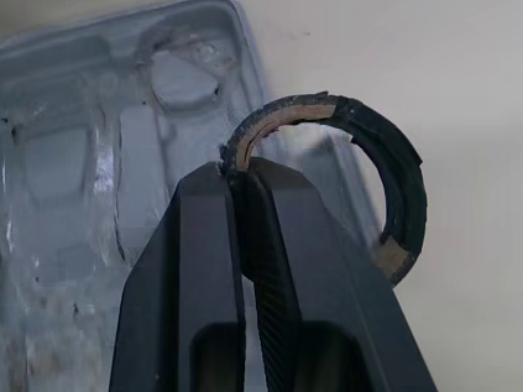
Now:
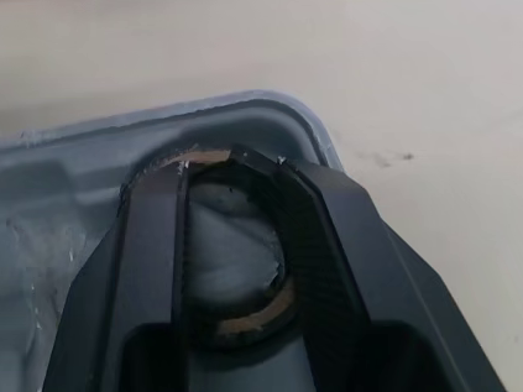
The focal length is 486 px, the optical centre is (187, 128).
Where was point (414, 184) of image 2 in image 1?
[307, 51]
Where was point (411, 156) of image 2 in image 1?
[308, 33]
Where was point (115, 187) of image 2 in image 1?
[129, 51]
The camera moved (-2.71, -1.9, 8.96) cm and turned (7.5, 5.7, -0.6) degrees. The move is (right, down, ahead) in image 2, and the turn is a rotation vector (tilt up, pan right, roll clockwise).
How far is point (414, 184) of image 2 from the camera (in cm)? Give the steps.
In image 1: (307, 51)
Lens distortion: small
Without the rotation = (307, 51) rotated by (-7.5, -5.7, 0.6) degrees = (256, 117)
Parallax in x = 256 − 414 = -158 px
Pixels from centre = 256 − 187 = 69 px
Depth = (focal length × move right − pixels from centre × move ahead) ÷ parallax = (486 × (-2.71) − 69 × 8.96) ÷ (-158) = (-1317.06 − 618.24) ÷ (-158) = -1935.3 ÷ (-158) = 12.2 cm
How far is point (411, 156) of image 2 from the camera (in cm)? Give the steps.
In image 1: (308, 33)
Lens distortion: small
Without the rotation = (308, 33) rotated by (-7.5, -5.7, 0.6) degrees = (257, 100)
Parallax in x = 257 − 411 = -154 px
Pixels from centre = 257 − 187 = 70 px
Depth = (focal length × move right − pixels from centre × move ahead) ÷ parallax = (486 × (-2.71) − 70 × 8.96) ÷ (-154) = (-1317.06 − 627.2) ÷ (-154) = -1944.26 ÷ (-154) = 12.6 cm
